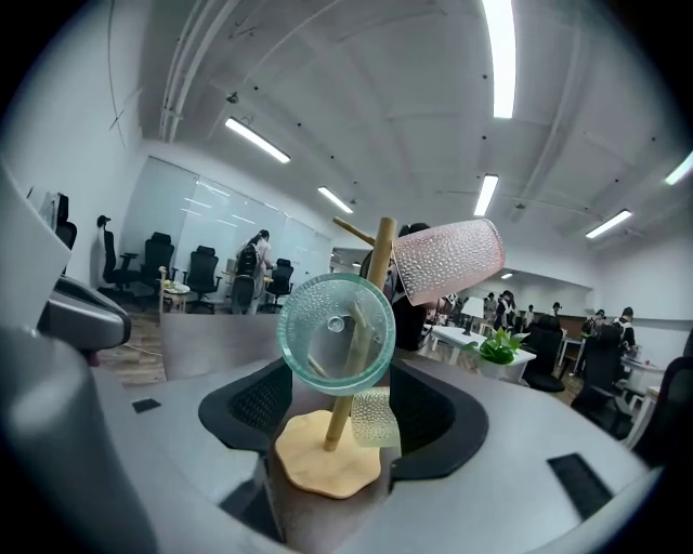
Is the distance from the camera to the point at (206, 267) greater than the distance to the pink dimpled cup near (446, 260)? Answer yes or no.
Yes
Is the point at (296, 148) out past 1 m from the camera? Answer yes or no.
Yes
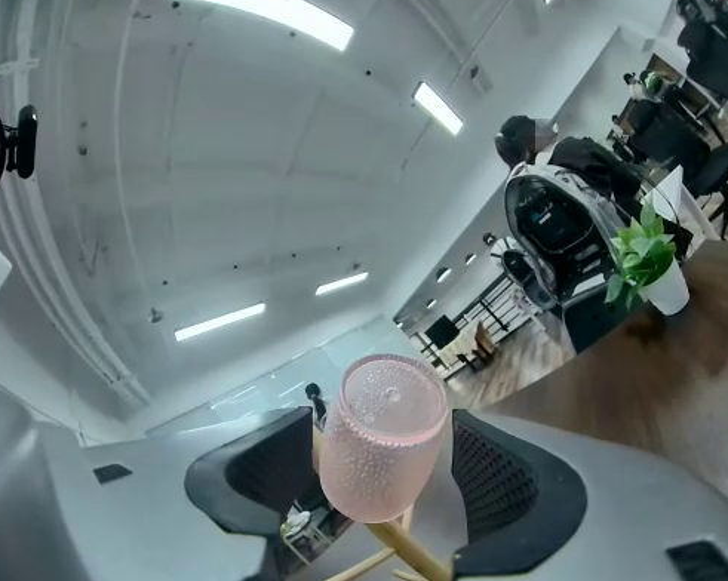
Is the distance from the camera to the point at (369, 301) greater than the distance to the point at (487, 119)? Answer yes or no.
Yes
Is the point at (214, 266) out past 5 m from the camera? Answer yes or no.
No
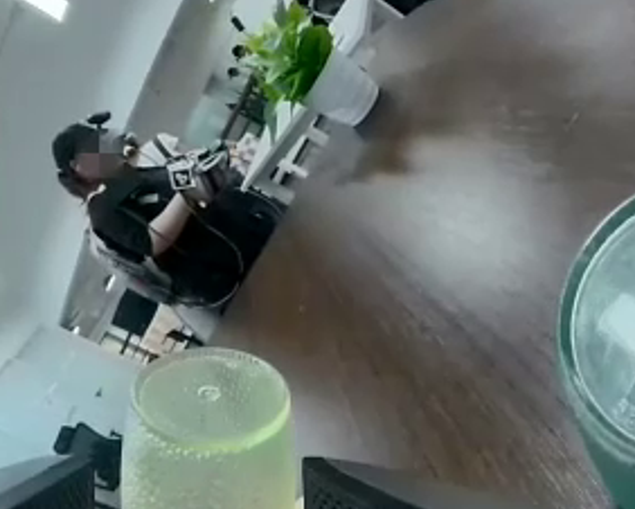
Is the distance from the camera to the pale green cup near (208, 444) greater than the distance to the point at (363, 124)? Answer yes or no.
No
Is the point at (52, 215) out past 3 m from the camera? Answer yes or no.
Yes
